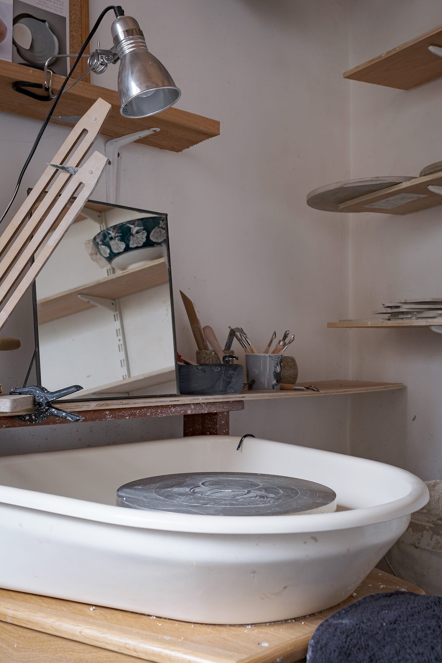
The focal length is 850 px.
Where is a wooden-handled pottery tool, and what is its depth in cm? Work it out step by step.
Location: (194, 323)
Opposite edges: (180, 290), (204, 349)
Apparent span = √((204 - 180)² + (349 - 290)²) = 64 px
Real span ≈ 13.9 cm
Distance = focal length × real span / apparent span = 850 × 13.9 / 64 = 184.6 cm
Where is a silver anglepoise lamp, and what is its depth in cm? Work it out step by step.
Location: (132, 72)
Opposite edges: (58, 55), (178, 99)
Apparent span = √((178 - 58)² + (99 - 55)²) = 128 px
Real span ≈ 20.8 cm
Distance = focal length × real span / apparent span = 850 × 20.8 / 128 = 138.1 cm
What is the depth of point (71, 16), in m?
1.73
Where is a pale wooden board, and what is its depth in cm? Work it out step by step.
Location: (243, 396)
Opposite edges: (63, 406), (402, 385)
Apparent span = √((402 - 63)² + (406 - 385)²) = 340 px
Real span ≈ 69.6 cm
Distance = focal length × real span / apparent span = 850 × 69.6 / 340 = 174.0 cm
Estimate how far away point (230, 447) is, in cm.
173.8
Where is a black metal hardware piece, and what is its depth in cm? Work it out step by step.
Location: (46, 403)
Opposite edges: (11, 392), (83, 418)
Apparent span = √((83 - 11)² + (418 - 392)²) = 77 px
Real span ≈ 12.0 cm
Distance = focal length × real span / apparent span = 850 × 12.0 / 77 = 132.5 cm
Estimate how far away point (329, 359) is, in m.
2.28
